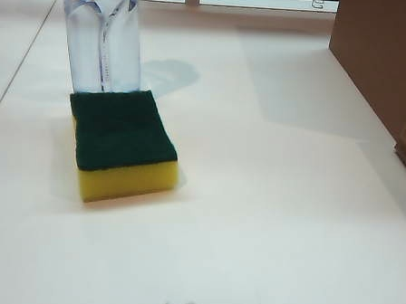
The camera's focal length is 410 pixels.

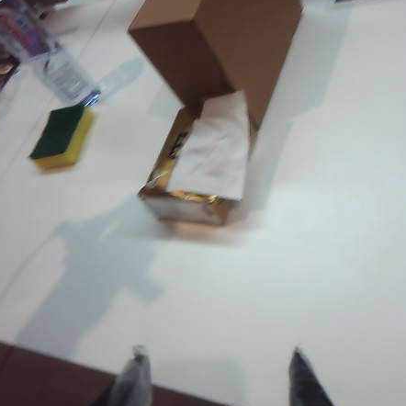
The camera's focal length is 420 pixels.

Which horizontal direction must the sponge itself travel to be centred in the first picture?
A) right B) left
A
